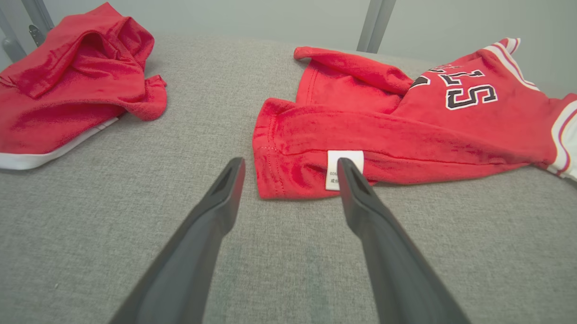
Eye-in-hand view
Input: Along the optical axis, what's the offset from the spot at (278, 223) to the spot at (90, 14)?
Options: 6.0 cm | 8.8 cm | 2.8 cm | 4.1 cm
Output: 8.8 cm
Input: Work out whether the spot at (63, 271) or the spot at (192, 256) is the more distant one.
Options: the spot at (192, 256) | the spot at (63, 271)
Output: the spot at (63, 271)
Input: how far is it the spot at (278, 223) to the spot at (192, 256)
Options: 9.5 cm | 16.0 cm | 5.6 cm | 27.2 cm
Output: 9.5 cm
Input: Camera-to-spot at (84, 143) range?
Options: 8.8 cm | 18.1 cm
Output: 18.1 cm
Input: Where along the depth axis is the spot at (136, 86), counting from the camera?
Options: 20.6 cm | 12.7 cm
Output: 20.6 cm
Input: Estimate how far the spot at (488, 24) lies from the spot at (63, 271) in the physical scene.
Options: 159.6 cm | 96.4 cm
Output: 96.4 cm
